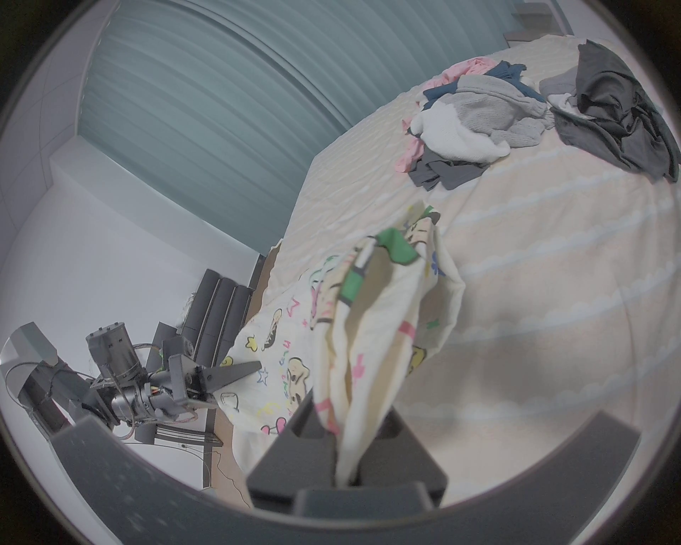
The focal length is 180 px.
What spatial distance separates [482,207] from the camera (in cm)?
20.9

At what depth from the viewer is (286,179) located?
140.9cm

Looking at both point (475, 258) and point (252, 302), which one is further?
point (252, 302)

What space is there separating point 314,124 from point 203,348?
1976 mm

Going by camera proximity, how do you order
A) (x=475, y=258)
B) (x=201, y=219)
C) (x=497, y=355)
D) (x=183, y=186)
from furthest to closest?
(x=201, y=219) → (x=183, y=186) → (x=475, y=258) → (x=497, y=355)

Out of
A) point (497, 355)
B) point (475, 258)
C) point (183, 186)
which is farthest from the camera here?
point (183, 186)

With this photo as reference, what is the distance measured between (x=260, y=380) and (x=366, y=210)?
365 mm

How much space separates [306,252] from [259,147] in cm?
122.1

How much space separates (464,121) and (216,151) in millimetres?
1657

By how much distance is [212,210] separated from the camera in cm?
156.5

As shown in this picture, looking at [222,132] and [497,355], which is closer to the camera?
[497,355]

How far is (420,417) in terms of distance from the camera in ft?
0.499

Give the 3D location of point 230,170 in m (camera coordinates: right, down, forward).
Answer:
(-0.915, -0.852, 1.274)

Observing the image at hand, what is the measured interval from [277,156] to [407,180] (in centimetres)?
129.7

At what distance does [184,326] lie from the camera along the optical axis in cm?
125.6

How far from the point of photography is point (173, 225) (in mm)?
1389

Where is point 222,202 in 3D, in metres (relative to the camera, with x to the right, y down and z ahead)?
(-1.135, -0.670, 1.516)

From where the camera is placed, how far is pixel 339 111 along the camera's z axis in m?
0.953

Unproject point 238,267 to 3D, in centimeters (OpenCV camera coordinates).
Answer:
(-111.6, -6.1, 185.4)

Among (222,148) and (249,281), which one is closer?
(222,148)

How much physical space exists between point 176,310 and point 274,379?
1888mm

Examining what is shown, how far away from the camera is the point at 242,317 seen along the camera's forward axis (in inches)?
66.78

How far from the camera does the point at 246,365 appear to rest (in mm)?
176
